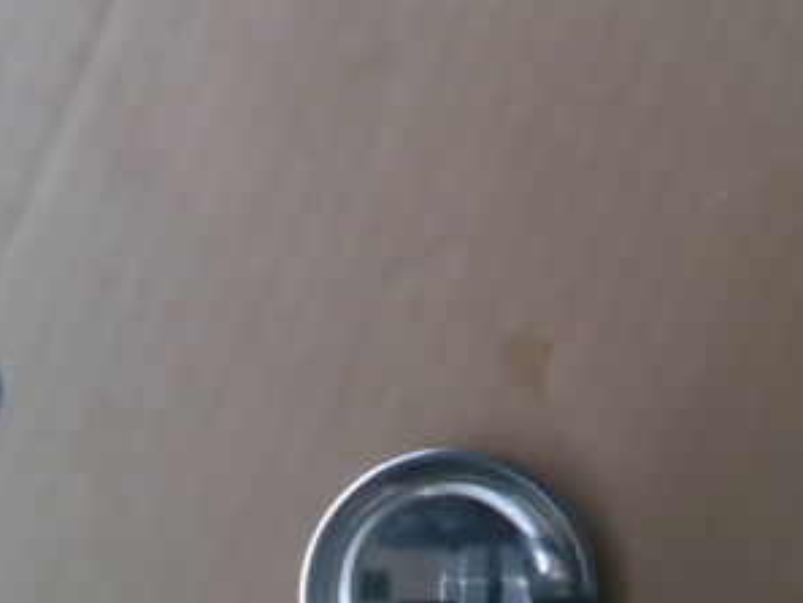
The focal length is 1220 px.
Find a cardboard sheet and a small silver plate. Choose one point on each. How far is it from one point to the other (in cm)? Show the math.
Cardboard sheet: at (260, 104), depth ~ 26.3 cm
Small silver plate: at (442, 531), depth ~ 25.3 cm
Gap in the image plane ~ 9.8 cm
Depth gap = 26.3 - 25.3 = 1.0 cm
Distance = sqrt(gap in the image plane**2 + depth gap**2) = sqrt(9.8**2 + 1.0**2) = 9.9 cm
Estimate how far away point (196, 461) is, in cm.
26.2
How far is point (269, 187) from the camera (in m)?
0.263
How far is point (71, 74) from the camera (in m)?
0.262
